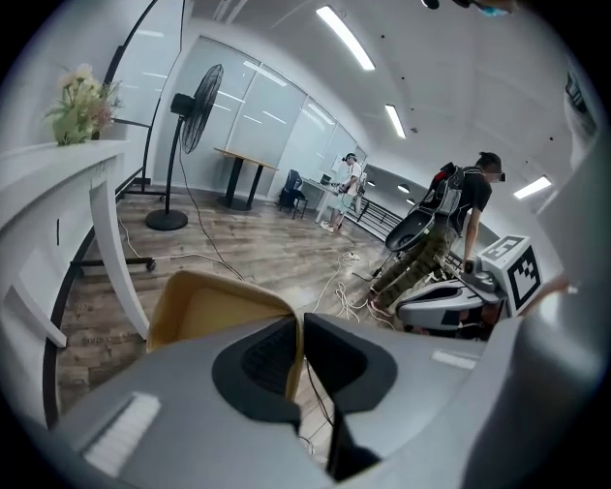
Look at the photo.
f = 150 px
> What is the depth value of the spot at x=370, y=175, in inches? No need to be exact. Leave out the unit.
200
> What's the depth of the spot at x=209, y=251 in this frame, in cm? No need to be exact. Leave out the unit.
106
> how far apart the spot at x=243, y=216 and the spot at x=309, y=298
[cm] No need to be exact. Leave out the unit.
143
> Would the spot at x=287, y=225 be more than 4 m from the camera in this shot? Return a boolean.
False
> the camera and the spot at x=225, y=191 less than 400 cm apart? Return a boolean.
True
